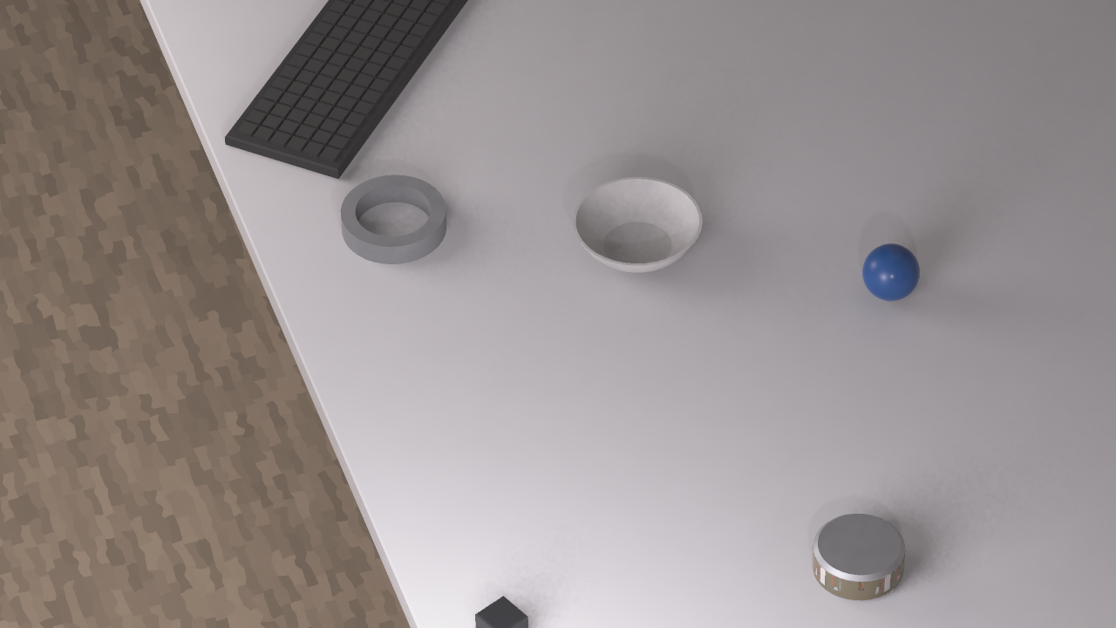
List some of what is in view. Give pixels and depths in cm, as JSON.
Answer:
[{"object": "bowl", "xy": [637, 223], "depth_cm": 443.7}]

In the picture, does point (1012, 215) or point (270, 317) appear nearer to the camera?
point (1012, 215)

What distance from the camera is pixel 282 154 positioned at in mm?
4507

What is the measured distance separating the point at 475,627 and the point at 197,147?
5.814 ft

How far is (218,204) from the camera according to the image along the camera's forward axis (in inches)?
221.93

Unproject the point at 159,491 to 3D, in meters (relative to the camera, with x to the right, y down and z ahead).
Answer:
(-0.476, 0.212, 5.279)

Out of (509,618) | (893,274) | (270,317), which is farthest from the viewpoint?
(270,317)

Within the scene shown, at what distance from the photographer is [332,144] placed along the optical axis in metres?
4.509

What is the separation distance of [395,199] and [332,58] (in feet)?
0.706

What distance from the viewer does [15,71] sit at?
582.7 cm

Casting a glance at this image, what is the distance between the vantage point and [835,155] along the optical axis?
4511 mm

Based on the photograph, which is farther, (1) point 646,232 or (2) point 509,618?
(1) point 646,232

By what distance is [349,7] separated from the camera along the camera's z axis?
4.667m

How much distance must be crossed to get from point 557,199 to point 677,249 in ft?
0.486

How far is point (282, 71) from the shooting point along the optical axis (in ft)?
15.063

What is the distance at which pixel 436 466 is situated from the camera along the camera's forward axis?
4207 mm

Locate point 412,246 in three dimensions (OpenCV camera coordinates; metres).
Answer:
(-0.144, -0.067, 4.395)

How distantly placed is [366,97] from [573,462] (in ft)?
1.804
